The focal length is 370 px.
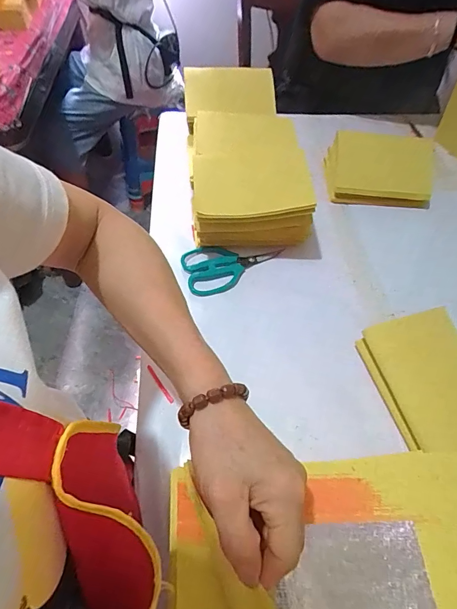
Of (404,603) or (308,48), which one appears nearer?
(404,603)

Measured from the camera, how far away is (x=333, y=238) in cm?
66.2

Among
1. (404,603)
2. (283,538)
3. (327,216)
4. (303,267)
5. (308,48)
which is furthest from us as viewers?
(308,48)

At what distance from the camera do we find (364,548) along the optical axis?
10.11 inches

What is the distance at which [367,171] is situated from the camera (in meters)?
0.61

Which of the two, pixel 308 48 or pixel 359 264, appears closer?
pixel 359 264

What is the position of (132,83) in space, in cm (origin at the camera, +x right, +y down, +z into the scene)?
(-37.1, -85.9, 141.9)

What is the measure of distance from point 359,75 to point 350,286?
0.50 meters

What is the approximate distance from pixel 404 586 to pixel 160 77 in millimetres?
1663

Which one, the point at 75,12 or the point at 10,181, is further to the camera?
the point at 75,12

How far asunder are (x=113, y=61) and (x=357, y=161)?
3.740ft

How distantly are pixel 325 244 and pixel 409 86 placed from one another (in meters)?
0.42

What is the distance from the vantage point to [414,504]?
268 millimetres

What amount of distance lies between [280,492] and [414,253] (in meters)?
0.57

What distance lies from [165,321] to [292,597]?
200mm

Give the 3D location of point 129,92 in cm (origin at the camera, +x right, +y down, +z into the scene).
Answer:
(-36.4, -78.1, 134.7)

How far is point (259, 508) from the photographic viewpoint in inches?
8.10

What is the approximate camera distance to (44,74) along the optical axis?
4.446 feet

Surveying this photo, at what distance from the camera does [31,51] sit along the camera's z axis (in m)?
1.16

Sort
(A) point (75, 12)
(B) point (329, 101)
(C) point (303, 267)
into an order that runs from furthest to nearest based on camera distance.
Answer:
(A) point (75, 12) → (B) point (329, 101) → (C) point (303, 267)

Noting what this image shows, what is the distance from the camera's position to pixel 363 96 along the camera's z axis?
81.9 cm

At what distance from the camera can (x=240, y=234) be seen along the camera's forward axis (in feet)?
1.71

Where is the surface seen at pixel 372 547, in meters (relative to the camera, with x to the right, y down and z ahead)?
(0.101, 0.170, 0.257)
